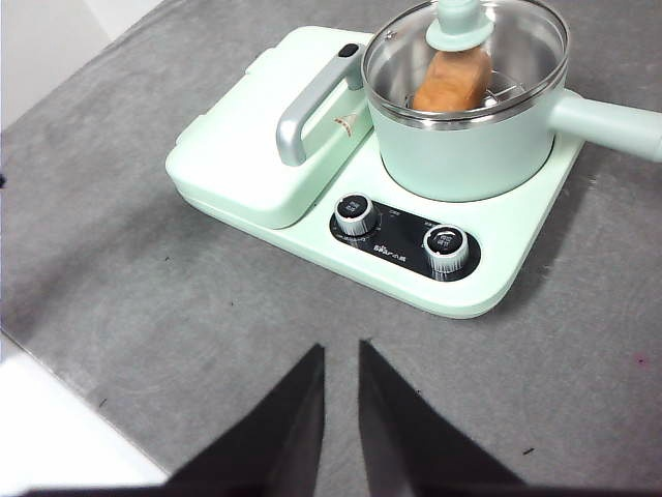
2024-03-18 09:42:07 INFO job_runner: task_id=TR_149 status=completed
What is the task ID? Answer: TR_149
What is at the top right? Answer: It is a pale green pot with a long handle.
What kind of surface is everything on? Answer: A plain dark grey surface
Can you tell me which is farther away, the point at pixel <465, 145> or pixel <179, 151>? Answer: Pixel <179, 151> sits farther back.
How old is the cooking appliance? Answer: I can't tell its age from the photo.
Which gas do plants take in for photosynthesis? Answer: Carbon dioxide
